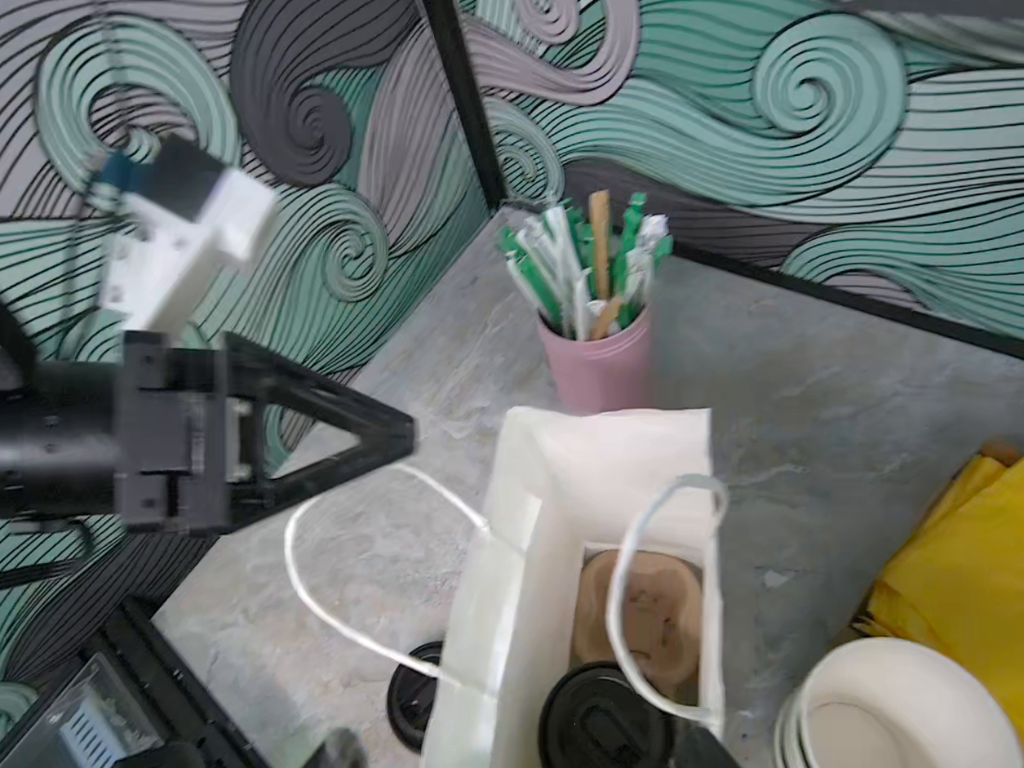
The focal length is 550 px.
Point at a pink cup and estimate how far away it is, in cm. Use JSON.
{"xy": [599, 368], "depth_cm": 51.3}
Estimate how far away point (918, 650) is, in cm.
27.1
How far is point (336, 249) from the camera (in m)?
0.717
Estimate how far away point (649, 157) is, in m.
0.680
